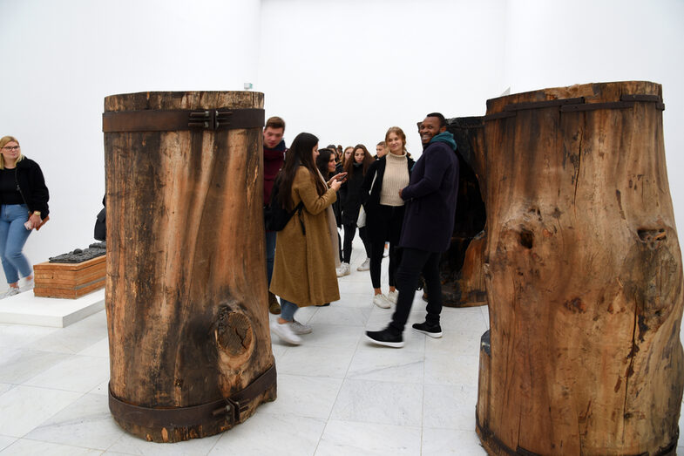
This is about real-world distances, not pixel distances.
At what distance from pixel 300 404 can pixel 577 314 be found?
5.03 feet

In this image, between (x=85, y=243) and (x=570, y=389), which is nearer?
(x=570, y=389)

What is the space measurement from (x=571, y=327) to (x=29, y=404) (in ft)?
9.01

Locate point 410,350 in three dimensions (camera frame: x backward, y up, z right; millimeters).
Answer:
(-3582, -830, 468)

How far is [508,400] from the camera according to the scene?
2.10 meters

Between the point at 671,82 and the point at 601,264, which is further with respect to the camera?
the point at 671,82

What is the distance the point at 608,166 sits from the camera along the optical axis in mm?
1816

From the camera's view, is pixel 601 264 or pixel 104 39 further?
pixel 104 39

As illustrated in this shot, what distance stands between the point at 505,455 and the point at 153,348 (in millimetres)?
1582

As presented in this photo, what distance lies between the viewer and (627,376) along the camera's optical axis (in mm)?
1878

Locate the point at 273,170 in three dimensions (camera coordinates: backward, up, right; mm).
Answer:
(-4125, 451, -539)

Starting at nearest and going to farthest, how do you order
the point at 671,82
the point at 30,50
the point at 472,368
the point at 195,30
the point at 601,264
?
the point at 601,264 < the point at 472,368 < the point at 671,82 < the point at 30,50 < the point at 195,30

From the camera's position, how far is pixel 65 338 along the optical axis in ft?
12.8

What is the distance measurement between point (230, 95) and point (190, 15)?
22.8 ft

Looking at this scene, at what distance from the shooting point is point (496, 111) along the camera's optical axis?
6.82 feet

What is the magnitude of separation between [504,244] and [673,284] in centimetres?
60

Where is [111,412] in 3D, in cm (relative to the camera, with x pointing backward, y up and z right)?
(-254, -89, -111)

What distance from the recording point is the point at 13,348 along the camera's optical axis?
12.2 ft

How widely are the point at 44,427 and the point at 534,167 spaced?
8.39 feet

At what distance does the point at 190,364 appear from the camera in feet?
7.85

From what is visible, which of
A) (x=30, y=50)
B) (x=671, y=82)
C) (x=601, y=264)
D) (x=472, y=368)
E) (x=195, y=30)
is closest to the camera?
(x=601, y=264)

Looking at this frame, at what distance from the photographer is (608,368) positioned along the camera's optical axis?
73.7 inches

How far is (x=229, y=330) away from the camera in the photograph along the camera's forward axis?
2.48 meters
